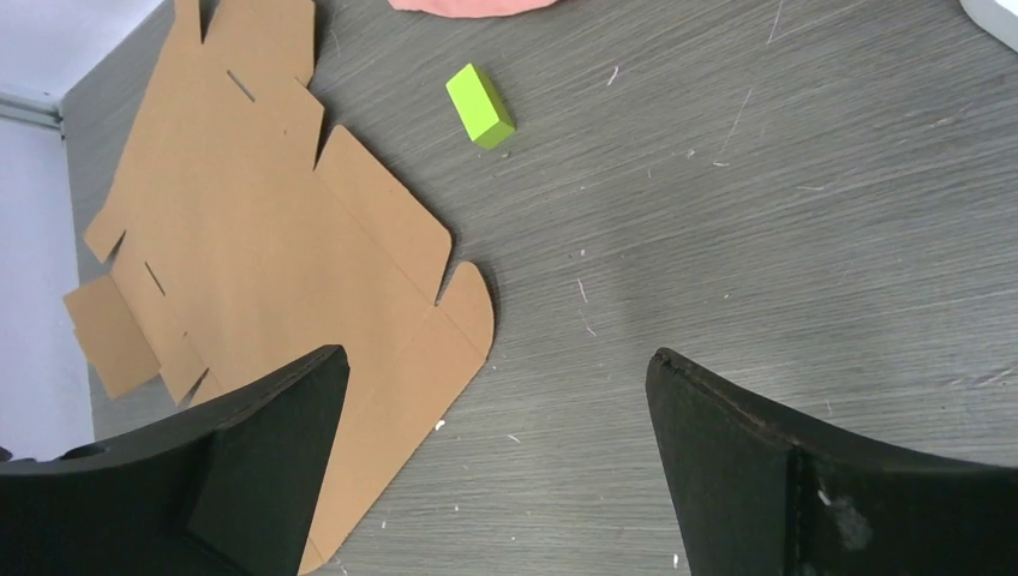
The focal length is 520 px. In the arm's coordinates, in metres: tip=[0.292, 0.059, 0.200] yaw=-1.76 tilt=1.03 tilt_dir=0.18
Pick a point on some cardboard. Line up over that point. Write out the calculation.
Cardboard: pixel (277, 249)
Where the gripper would land: (660, 338)
Offset right in the image ≈ -0.351 m
Offset up in the image ≈ 0.079 m
Image right, in the arm's axes = (cos(yaw), sin(yaw)) = (cos(-1.76), sin(-1.76)) = (-0.188, -0.982)
Image up, in the arm's axes = (-sin(yaw), cos(yaw)) = (0.982, -0.188)
Move = offset right × image right + offset up × image up = -0.351 × (-0.188, -0.982) + 0.079 × (0.982, -0.188) = (0.144, 0.330) m
New position = tip + move = (0.292, 0.059) + (0.144, 0.330) = (0.436, 0.389) m
Distance to move = √(0.144² + 0.330²) = 0.360 m
Lined up already (within 0.02 m)? 0.360 ≥ 0.02, so no
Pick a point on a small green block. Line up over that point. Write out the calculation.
Small green block: pixel (478, 105)
Where the gripper would land: (660, 338)
Offset right in the image ≈ -0.109 m
Offset up in the image ≈ 0.155 m
Image right, in the arm's axes = (cos(yaw), sin(yaw)) = (cos(-1.76), sin(-1.76)) = (-0.188, -0.982)
Image up, in the arm's axes = (-sin(yaw), cos(yaw)) = (0.982, -0.188)
Move = offset right × image right + offset up × image up = -0.109 × (-0.188, -0.982) + 0.155 × (0.982, -0.188) = (0.173, 0.078) m
New position = tip + move = (0.292, 0.059) + (0.173, 0.078) = (0.465, 0.137) m
Distance to move = √(0.173² + 0.078²) = 0.190 m
Lined up already (within 0.02 m)? 0.190 ≥ 0.02, so no
